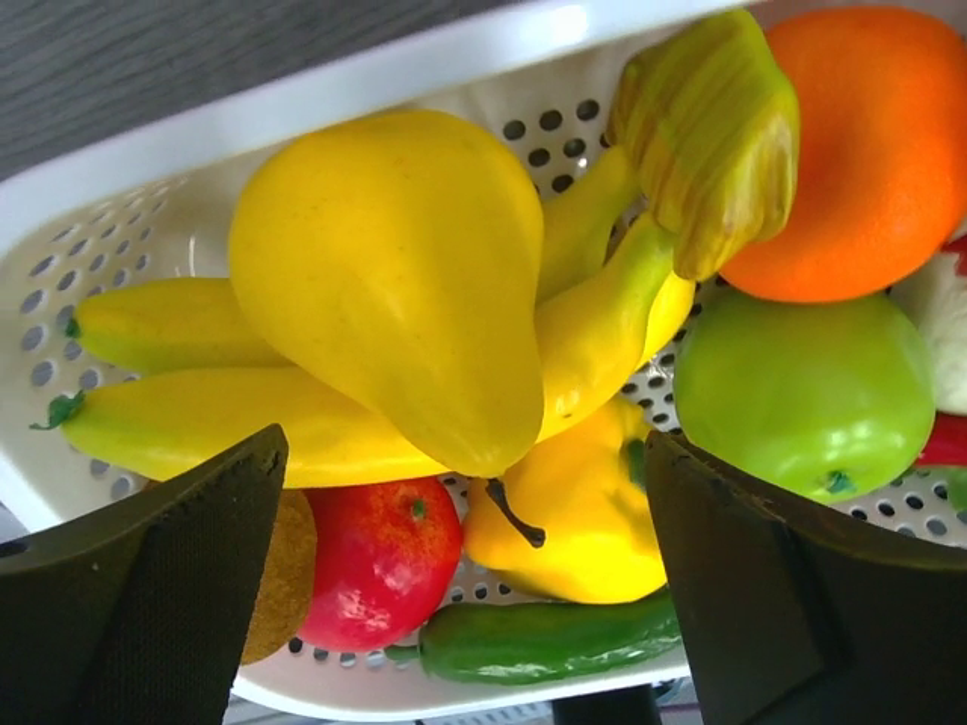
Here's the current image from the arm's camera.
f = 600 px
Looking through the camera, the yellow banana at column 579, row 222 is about 166 millimeters away.
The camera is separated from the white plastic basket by 175 millimeters.
